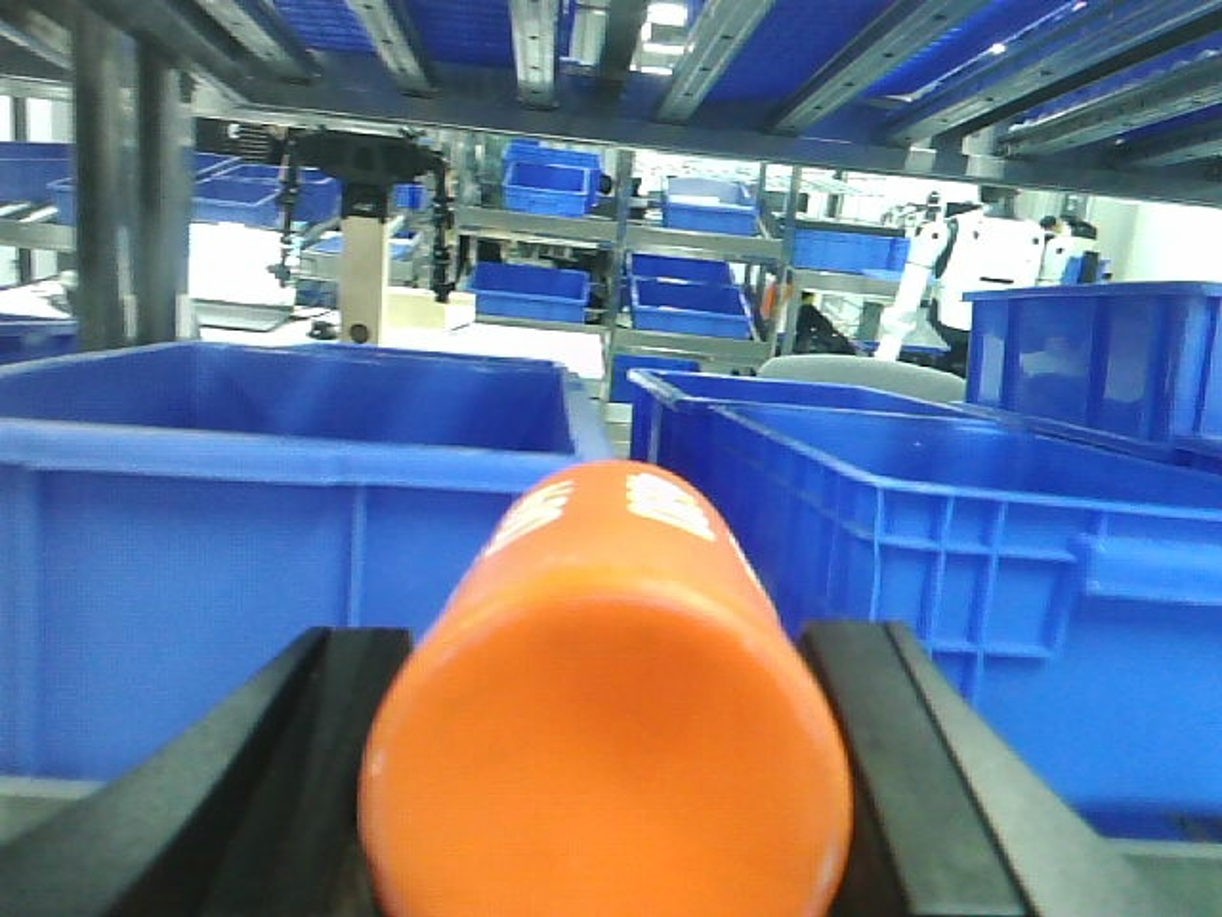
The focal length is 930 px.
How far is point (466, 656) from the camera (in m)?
0.08
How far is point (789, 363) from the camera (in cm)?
194.0
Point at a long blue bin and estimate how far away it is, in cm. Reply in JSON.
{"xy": [1051, 564], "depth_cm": 45.5}
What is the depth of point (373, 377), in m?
0.82
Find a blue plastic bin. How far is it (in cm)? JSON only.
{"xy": [210, 501], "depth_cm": 39.3}
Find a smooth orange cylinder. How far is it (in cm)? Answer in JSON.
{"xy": [604, 740], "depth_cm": 8.1}
